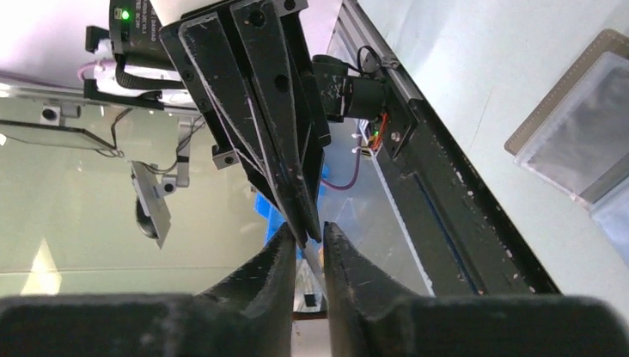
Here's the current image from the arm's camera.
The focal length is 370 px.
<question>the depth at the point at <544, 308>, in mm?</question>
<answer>34</answer>
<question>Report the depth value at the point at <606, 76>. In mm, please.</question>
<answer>258</answer>
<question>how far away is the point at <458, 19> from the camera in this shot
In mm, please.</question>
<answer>429</answer>
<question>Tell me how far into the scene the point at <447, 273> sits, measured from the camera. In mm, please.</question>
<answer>413</answer>
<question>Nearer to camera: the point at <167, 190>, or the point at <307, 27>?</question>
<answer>point at <307, 27></answer>
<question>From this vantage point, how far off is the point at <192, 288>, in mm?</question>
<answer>1745</answer>
